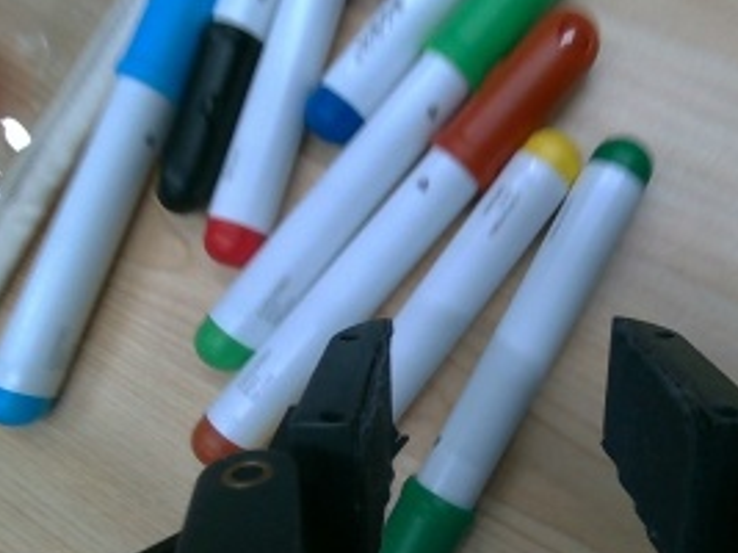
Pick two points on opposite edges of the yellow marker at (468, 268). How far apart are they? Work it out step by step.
True size ~ 1.5 cm
Endpoints: (443, 250), (496, 289)
Size in the image = sqrt((496 - 443)**2 + (289 - 250)**2) = 66 px
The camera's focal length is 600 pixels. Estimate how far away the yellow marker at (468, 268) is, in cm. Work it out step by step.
Depth = focal length * true size / size in the image = 600 * 1.5 / 66 = 13.6 cm
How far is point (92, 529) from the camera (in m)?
0.151
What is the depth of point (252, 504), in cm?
6.3
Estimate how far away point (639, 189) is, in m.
0.138
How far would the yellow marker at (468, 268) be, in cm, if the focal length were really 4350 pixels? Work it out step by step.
Depth = focal length * true size / size in the image = 4350 * 1.5 / 66 = 98.9 cm
